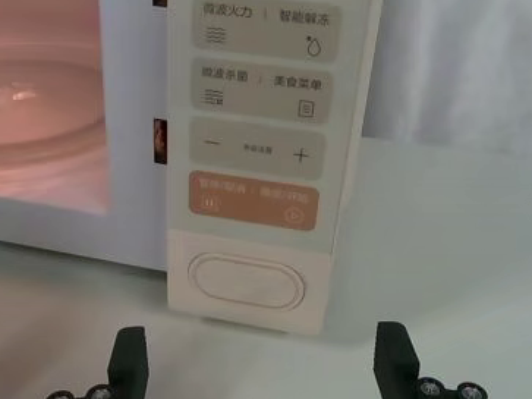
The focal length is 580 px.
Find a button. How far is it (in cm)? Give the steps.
Location: (245, 280)
Edge pixels: (189, 271), (303, 291)
Apparent span = sqrt((303 - 189)^2 + (291 - 271)^2) = 116 px
Physical span ≈ 5.7 cm
Distance = focal length * physical span / apparent span = 580 * 5.7 / 116 = 28.5 cm
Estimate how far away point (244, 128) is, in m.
0.245
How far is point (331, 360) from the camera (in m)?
0.295
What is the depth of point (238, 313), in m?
0.293
